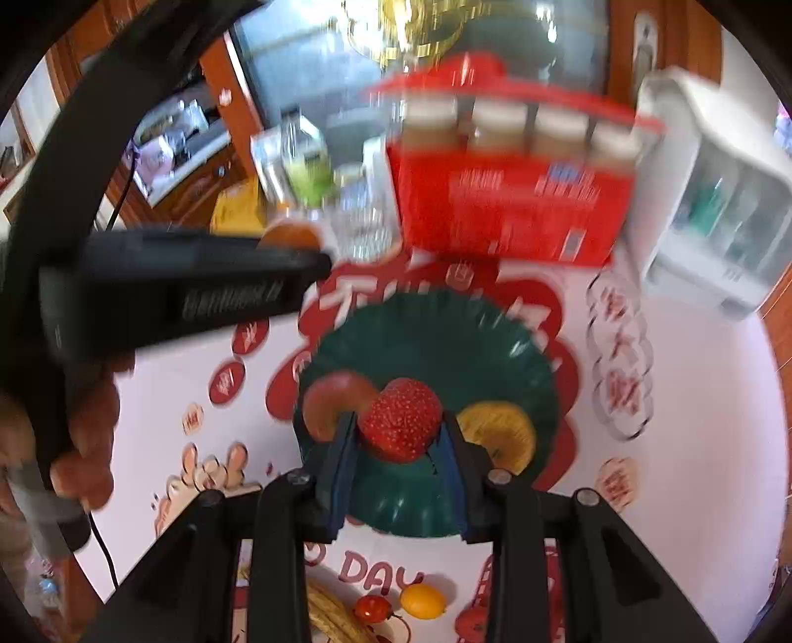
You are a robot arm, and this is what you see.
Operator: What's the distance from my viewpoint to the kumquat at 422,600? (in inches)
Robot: Depth: 6 in.
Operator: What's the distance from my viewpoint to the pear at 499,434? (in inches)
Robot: Depth: 8 in.
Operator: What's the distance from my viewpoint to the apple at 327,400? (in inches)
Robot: Depth: 9 in.
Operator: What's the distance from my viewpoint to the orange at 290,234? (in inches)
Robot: Depth: 6 in.
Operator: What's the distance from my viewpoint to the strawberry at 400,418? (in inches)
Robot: Depth: 4 in.
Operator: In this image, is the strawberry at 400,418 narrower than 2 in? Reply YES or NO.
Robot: YES
